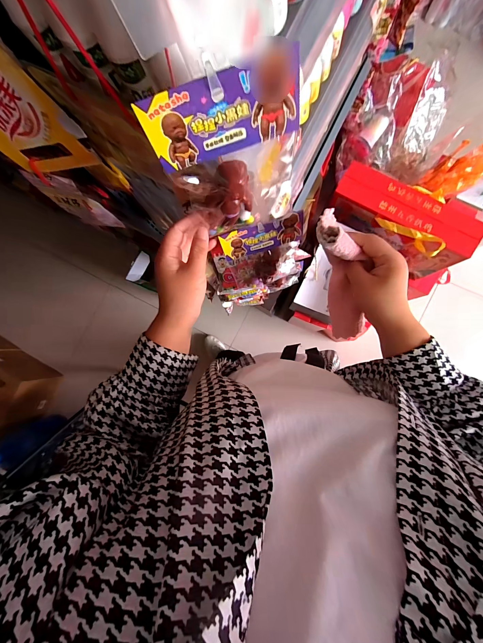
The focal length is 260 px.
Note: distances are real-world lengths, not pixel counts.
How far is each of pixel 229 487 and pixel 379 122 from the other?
1466 millimetres

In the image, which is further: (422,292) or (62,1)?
(422,292)

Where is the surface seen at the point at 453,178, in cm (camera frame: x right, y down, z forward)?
(71.0, -47.8, 87.8)

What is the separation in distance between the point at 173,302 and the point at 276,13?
0.331 m

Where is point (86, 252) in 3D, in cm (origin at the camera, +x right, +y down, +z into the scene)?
(-126.7, -56.7, 214.9)

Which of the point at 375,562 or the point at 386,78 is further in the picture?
the point at 386,78

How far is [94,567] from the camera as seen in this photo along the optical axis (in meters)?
0.152

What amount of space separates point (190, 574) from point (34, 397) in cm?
171.6

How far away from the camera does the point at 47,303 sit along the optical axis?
212.9 centimetres

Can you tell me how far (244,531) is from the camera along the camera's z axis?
0.170 meters

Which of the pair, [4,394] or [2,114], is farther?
[4,394]

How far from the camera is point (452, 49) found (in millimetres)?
854

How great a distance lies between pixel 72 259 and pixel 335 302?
2.352 m

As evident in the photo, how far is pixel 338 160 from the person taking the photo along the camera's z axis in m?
1.207

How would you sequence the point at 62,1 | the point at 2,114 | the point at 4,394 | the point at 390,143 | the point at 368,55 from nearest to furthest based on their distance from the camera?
the point at 62,1, the point at 2,114, the point at 368,55, the point at 390,143, the point at 4,394

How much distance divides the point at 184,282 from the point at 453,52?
1.263 m

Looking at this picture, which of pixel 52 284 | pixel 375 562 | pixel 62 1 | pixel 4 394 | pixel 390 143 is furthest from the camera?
pixel 52 284

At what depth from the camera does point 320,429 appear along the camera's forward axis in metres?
0.234

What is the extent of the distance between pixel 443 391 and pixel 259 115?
34.7 centimetres

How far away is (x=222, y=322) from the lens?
4.679ft

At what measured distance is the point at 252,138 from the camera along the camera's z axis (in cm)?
22.4

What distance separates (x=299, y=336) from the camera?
1.430 meters

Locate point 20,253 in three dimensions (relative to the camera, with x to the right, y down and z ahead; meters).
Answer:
(-1.607, -0.491, 1.908)
